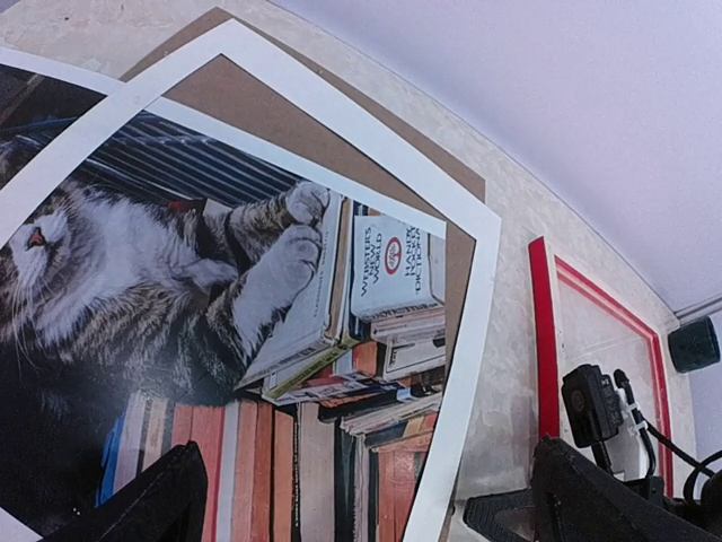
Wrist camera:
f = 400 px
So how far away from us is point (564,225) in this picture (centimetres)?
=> 45.8cm
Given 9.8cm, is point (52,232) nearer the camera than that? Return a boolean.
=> False
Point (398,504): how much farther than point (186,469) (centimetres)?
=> 11.2cm
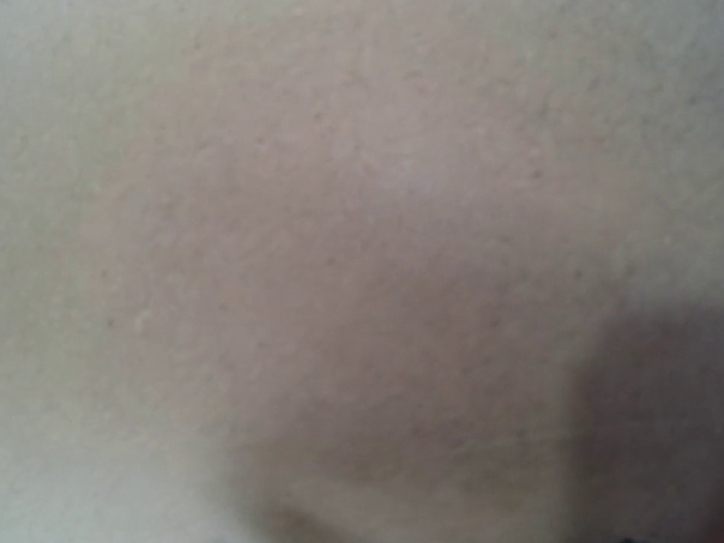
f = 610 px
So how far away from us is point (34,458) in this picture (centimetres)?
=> 13.9cm
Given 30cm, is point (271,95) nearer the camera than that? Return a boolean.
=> True
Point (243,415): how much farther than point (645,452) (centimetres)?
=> 2.1cm
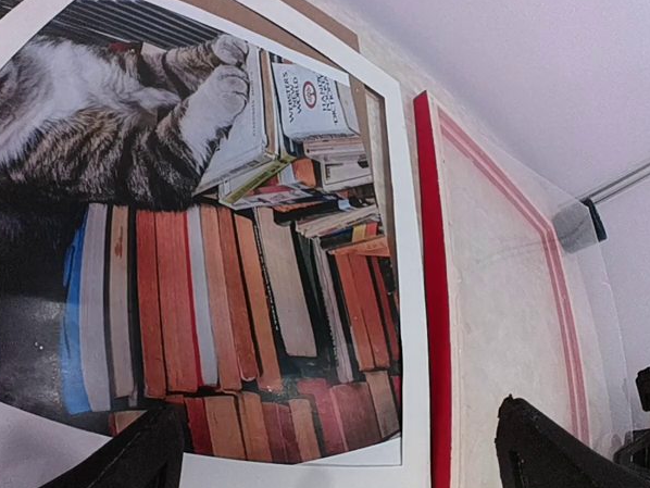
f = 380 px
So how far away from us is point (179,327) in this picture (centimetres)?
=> 10.9cm
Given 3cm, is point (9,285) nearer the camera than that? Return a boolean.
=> False
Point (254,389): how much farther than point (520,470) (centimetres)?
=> 3.8cm
